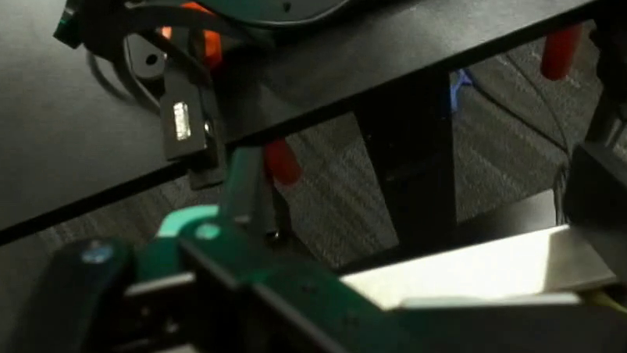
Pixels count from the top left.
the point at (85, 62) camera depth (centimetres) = 38
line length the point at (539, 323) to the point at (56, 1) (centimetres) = 43
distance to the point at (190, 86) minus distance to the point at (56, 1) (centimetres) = -11
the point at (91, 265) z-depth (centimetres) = 10
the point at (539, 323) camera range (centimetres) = 9
